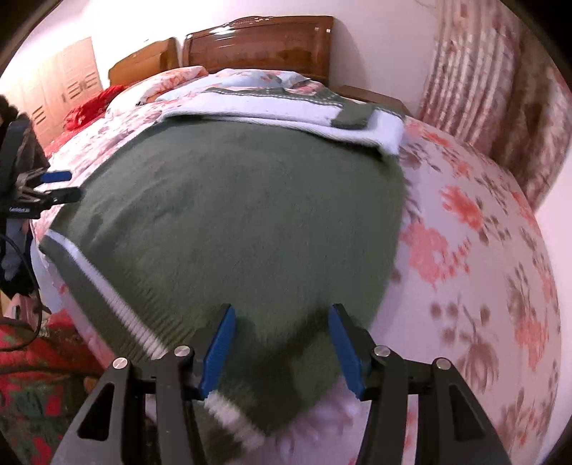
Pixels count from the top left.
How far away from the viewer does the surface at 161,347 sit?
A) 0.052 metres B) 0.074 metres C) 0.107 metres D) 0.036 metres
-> C)
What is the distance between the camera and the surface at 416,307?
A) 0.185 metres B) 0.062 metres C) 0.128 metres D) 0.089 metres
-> C)
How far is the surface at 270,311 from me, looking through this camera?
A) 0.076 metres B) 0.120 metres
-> B)
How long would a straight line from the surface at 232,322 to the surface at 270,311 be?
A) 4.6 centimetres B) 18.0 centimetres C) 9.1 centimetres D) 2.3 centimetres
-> D)
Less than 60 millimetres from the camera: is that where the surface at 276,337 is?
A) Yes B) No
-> B)
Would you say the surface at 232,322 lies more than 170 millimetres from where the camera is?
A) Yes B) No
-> B)
